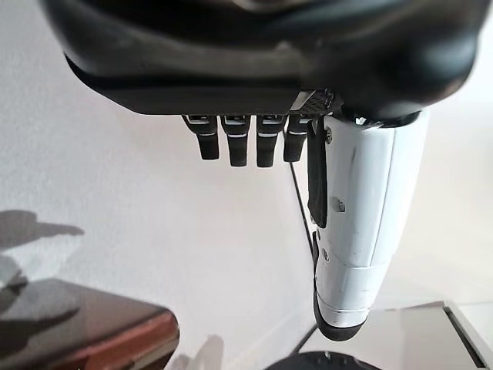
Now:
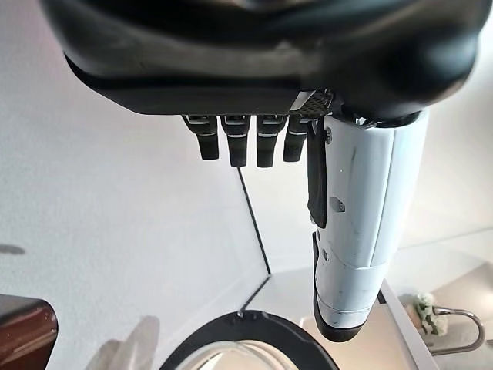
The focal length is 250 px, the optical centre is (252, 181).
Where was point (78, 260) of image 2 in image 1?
[162, 269]
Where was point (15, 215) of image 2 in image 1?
[119, 221]
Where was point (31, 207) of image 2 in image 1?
[131, 215]
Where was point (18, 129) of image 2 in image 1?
[128, 145]
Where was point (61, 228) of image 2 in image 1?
[151, 237]
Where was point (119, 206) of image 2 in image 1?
[197, 221]
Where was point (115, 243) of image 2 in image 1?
[192, 257]
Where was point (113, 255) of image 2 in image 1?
[190, 268]
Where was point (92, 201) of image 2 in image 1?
[176, 214]
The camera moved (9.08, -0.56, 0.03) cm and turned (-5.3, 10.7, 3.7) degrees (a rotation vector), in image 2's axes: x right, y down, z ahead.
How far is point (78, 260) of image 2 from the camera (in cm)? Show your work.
Match in image 1: (162, 269)
Lens distortion: small
Without the rotation = (162, 269) rotated by (5.3, -10.7, -3.7) degrees = (114, 258)
Shift in x = 114 - 78 = 36 px
Pixels from centre = 114 - 252 = -138 px
Depth = (focal length * move right - pixels from centre * move ahead) / shift = (250 * 9.08 - (-138) * 0.03) / 36 = (2270 - (-4.14)) / 36 = 2274.14 / 36 = 63.2 cm
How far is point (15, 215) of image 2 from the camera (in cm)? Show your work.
Match in image 1: (119, 221)
Lens distortion: small
Without the rotation = (119, 221) rotated by (5.3, -10.7, -3.7) degrees = (57, 212)
Shift in x = 57 - 15 = 42 px
Pixels from centre = 57 - 252 = -195 px
Depth = (focal length * move right - pixels from centre * move ahead) / shift = (250 * 9.08 - (-195) * 0.03) / 42 = (2270 - (-5.85)) / 42 = 2275.85 / 42 = 54.2 cm
